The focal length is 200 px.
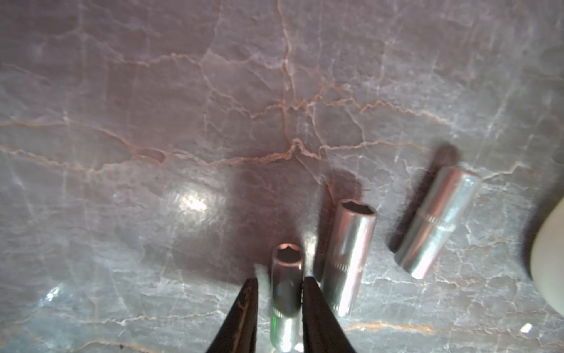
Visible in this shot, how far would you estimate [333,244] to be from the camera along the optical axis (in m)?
0.088

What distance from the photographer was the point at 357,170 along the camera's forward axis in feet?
0.292

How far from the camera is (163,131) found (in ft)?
0.261

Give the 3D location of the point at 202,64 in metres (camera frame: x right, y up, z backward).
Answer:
(-0.029, 0.039, -0.074)

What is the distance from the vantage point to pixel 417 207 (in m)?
0.096

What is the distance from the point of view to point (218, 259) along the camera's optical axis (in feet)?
0.317

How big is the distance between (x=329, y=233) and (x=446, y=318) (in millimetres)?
93

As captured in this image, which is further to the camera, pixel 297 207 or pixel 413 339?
pixel 413 339

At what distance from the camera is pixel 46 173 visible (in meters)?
0.081

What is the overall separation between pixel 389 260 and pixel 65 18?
6.47 inches

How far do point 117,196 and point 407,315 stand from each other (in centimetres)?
16.2

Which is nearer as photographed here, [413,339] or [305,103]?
[305,103]

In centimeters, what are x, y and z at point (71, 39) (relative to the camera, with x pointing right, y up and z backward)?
(-7.3, 4.5, -7.0)

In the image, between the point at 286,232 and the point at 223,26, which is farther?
the point at 286,232

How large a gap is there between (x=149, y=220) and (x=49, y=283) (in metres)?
0.059

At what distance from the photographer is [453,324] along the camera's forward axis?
0.390ft

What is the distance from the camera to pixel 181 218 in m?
0.090
